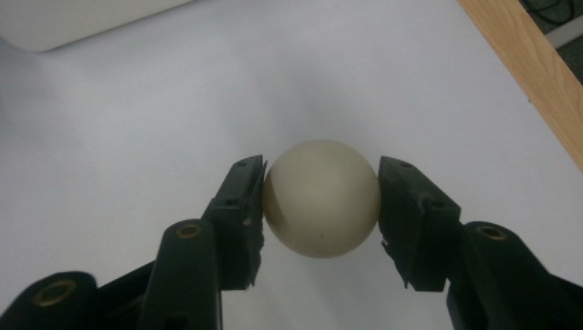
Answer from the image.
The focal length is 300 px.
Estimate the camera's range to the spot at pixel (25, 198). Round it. around 20cm
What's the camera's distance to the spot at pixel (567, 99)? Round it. around 32cm
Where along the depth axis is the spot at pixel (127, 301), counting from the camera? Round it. around 6cm
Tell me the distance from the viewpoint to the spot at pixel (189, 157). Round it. around 22cm
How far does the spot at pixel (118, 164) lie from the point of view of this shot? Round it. around 21cm
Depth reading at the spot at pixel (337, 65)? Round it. around 26cm
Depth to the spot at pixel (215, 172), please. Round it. around 22cm
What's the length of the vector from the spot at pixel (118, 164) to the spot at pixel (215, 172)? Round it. around 7cm
